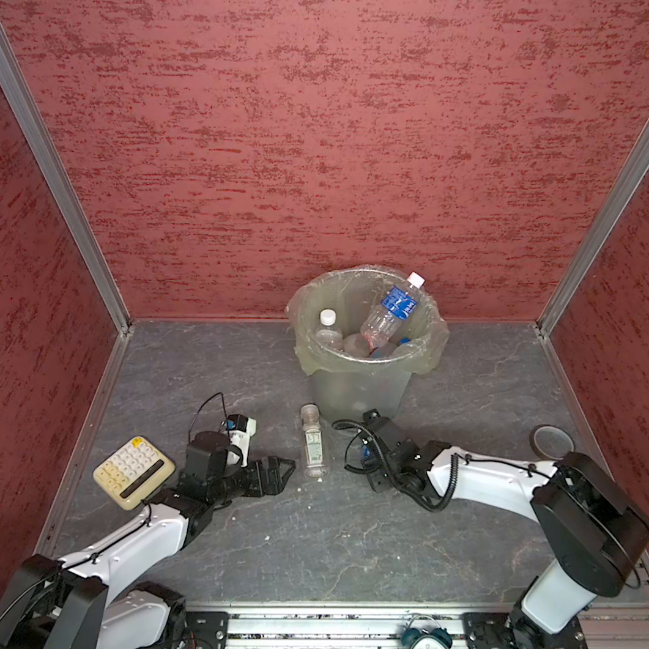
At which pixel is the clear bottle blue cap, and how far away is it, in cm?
(381, 354), 94.4 cm
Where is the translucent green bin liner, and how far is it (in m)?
(345, 321), 1.030 m
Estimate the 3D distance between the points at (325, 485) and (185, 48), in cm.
85.2
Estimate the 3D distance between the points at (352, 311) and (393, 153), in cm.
33.1
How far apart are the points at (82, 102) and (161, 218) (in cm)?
25.7
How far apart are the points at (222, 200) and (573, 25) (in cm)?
70.7
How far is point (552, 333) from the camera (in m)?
1.263
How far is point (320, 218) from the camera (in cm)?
100.9
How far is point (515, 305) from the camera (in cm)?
122.5
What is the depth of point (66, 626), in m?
0.420
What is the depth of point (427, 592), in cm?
80.9
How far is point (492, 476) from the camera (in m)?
0.563
